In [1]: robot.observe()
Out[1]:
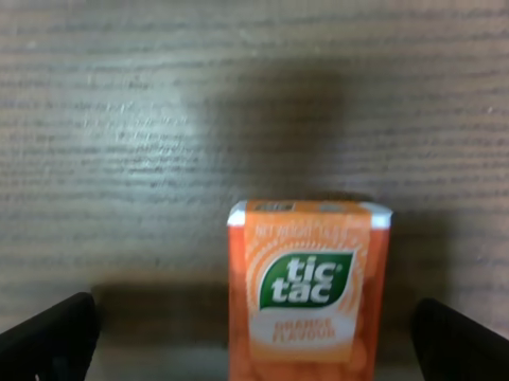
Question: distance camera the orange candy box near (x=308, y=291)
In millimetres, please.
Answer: Close to 75 millimetres.

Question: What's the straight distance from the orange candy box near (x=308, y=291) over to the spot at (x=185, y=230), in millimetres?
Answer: Around 35 millimetres, point to point.

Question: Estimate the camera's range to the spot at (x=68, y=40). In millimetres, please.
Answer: It's about 81 millimetres away.

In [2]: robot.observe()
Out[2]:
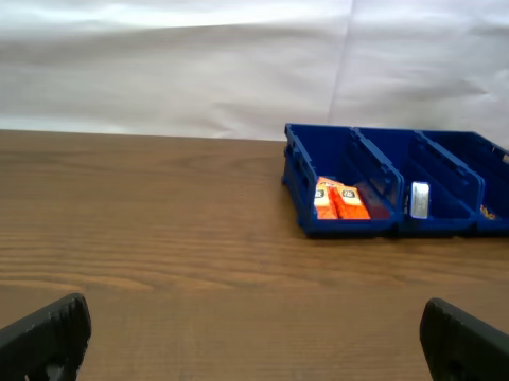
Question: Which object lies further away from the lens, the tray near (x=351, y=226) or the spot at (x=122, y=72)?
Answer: The spot at (x=122, y=72) is more distant.

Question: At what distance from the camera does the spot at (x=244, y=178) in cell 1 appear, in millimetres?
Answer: It's 88 millimetres away.

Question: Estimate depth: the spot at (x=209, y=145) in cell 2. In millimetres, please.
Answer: 578 millimetres.

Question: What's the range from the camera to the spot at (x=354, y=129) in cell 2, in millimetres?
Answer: Approximately 472 millimetres.

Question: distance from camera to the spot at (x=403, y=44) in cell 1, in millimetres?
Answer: The camera is 83 millimetres from the spot at (x=403, y=44) in cell 1.

